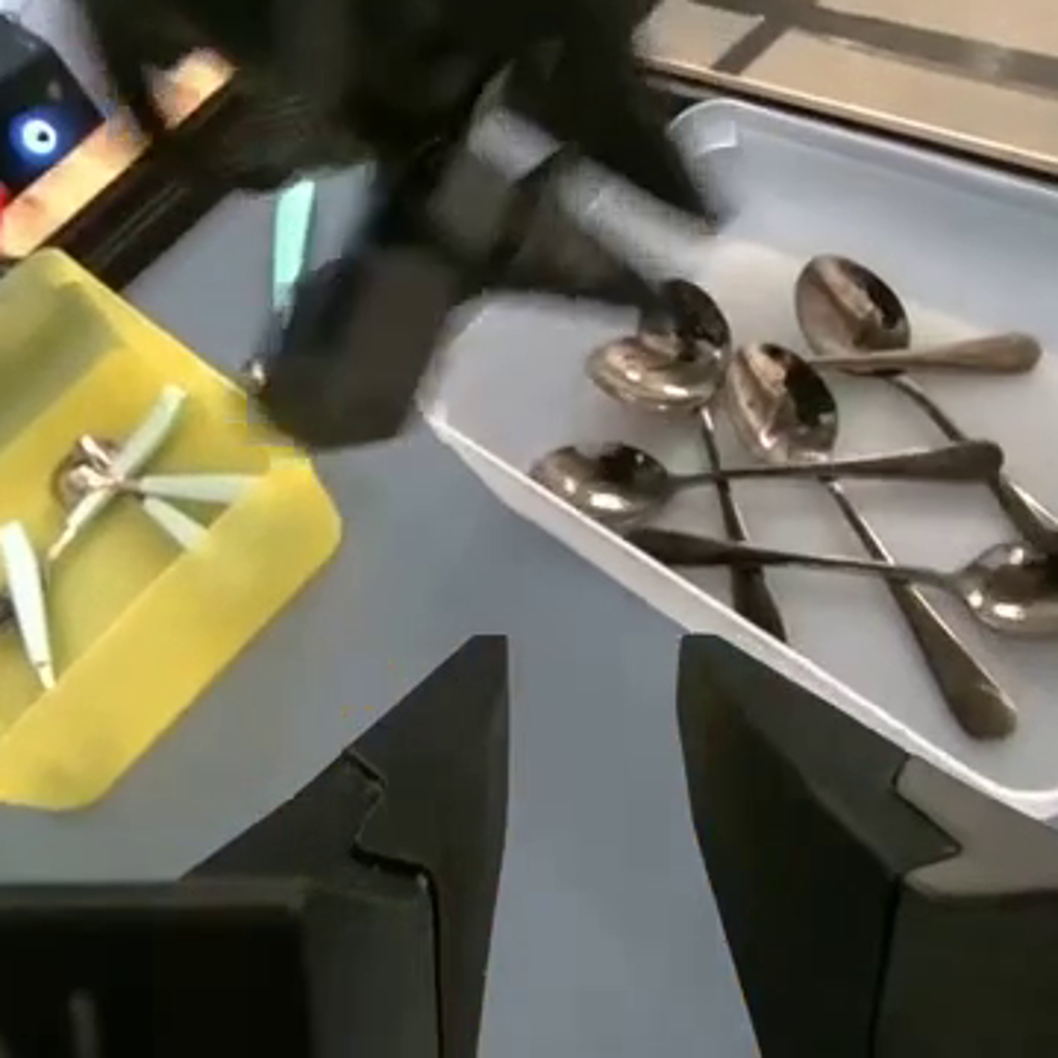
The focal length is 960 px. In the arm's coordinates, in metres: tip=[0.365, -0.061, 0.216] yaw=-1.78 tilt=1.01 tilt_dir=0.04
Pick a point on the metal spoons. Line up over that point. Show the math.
Metal spoons: pixel (824, 486)
Where the gripper would land: (836, 995)
Error right in the picture ≈ 0.027 m
Error up in the picture ≈ 0.172 m
Picture right, in the arm's axes = (cos(yaw), sin(yaw)) = (cos(-1.78), sin(-1.78)) = (-0.208, -0.978)
Picture up, in the arm's axes = (-sin(yaw), cos(yaw)) = (0.978, -0.208)
Move = error right × picture right + error up × picture up = 0.027 × (-0.208, -0.978) + 0.172 × (0.978, -0.208) = (0.163, -0.062) m
Goal = tip + move = (0.365, -0.061) + (0.163, -0.062) = (0.528, -0.123) m
Length of the move = √(0.163² + (-0.062)²) = 0.174 m
Lined up to begin with (within 0.02 m)? 0.174 ≥ 0.02, so no
